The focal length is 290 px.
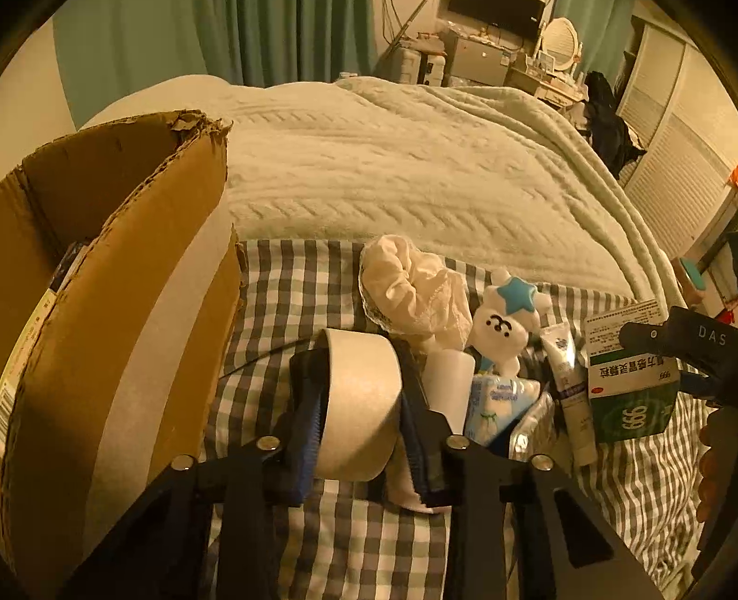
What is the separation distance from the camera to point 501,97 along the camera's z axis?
45.9 centimetres

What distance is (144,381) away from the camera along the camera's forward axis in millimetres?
70

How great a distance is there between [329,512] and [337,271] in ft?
0.546

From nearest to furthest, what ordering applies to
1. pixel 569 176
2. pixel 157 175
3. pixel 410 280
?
pixel 157 175 → pixel 410 280 → pixel 569 176

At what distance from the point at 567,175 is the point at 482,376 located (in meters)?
0.410

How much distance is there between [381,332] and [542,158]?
0.411 m

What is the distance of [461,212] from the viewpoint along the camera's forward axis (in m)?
0.243

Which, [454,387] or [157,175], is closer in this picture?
[157,175]

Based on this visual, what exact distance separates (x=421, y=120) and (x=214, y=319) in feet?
1.428

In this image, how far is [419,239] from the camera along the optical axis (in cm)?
22.9

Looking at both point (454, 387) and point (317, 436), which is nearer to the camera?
point (317, 436)

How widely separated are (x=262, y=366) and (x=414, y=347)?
0.334ft

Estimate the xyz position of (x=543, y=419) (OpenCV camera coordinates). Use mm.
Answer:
(114, 76, 151)

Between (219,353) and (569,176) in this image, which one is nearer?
(219,353)

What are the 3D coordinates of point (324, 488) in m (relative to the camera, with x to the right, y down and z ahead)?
(-0.027, 0.115, 0.149)

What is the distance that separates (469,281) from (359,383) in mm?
153

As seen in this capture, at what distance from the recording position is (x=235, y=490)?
0.175ft

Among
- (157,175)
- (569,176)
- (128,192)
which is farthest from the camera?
(569,176)

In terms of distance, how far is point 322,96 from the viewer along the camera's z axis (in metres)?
0.404

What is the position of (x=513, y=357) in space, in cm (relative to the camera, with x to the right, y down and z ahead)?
(10.2, 4.0, 18.3)

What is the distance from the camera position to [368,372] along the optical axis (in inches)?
4.22

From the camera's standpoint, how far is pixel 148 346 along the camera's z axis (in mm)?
73

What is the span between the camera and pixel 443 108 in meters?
0.430
